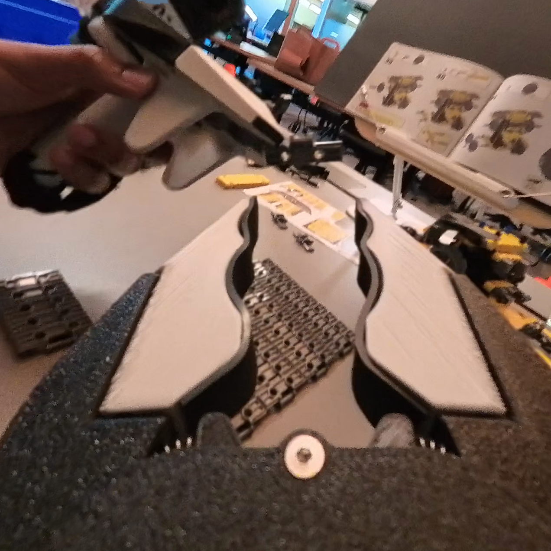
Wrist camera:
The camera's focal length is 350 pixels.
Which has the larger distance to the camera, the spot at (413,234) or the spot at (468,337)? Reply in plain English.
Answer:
Of the spot at (413,234) and the spot at (468,337), the camera is farther from the spot at (413,234).
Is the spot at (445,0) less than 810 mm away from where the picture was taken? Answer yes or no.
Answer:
yes
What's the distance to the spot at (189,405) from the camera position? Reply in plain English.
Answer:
In camera coordinates, the spot at (189,405) has a depth of 68 mm.
